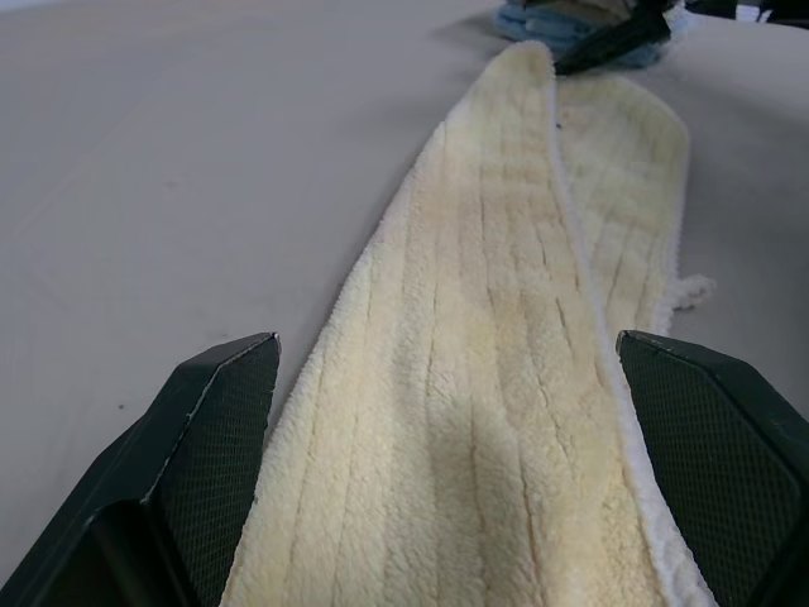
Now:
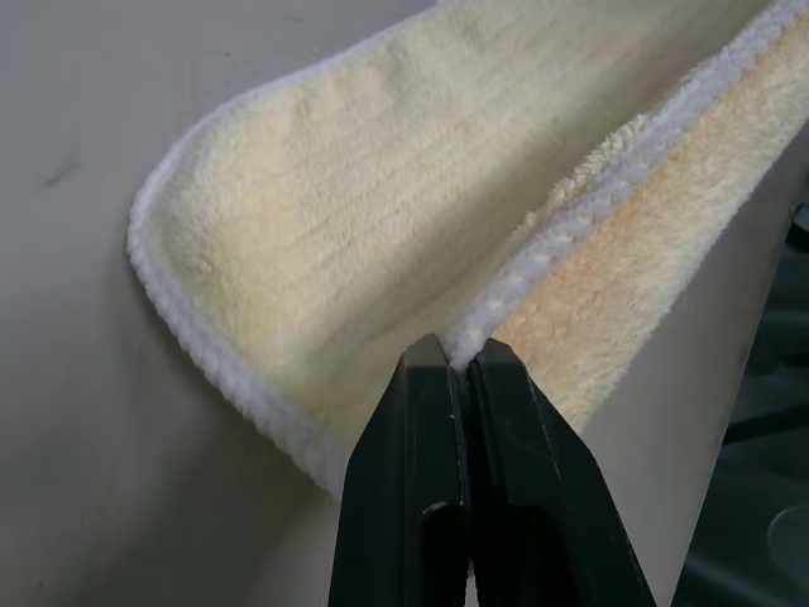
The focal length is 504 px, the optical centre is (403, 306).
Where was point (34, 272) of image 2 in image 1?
out of view
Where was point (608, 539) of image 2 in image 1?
on the gripper
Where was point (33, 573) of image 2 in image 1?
out of view
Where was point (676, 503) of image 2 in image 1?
out of view
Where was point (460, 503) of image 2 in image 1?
on the gripper
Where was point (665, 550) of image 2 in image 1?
out of view
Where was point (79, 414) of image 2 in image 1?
out of view
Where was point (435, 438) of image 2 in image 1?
on the gripper
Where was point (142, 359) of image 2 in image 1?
out of view
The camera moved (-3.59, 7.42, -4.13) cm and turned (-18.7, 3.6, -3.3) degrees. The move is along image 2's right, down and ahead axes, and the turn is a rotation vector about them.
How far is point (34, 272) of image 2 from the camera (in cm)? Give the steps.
Same point in image 1: out of view, so can't triangulate
Depth ≈ 15.6 cm
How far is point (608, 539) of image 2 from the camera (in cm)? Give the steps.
Same point in image 1: it moves with the camera, so can't triangulate
Depth ≈ 5.6 cm
